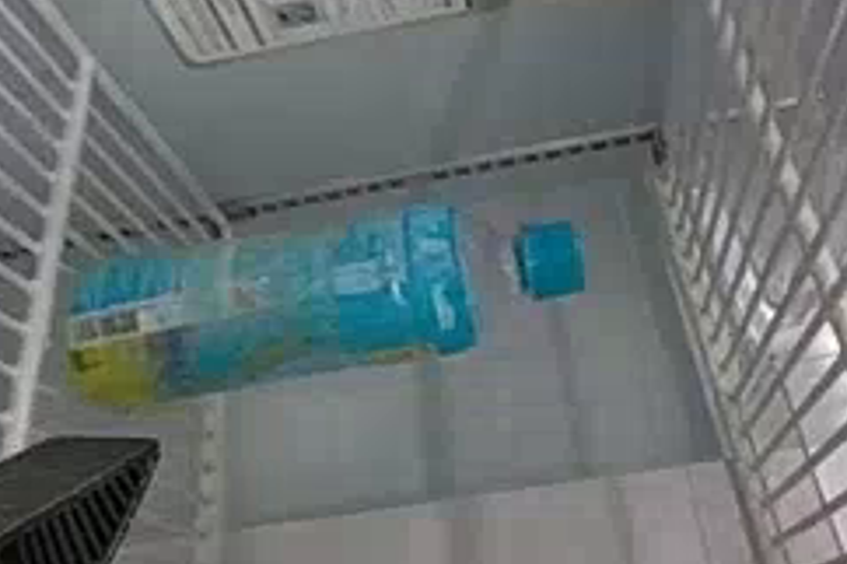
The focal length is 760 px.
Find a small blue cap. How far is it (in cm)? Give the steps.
Location: (554, 260)
Endpoints: (549, 222), (549, 296)
Size in pixels = 296 - 222 = 74 px
Real size ~ 2.8 cm
Distance = focal length * real size / size in pixels = 760 * 2.8 / 74 = 28.8 cm
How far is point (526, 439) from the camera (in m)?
0.43
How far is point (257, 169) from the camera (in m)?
0.46
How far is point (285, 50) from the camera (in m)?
0.38
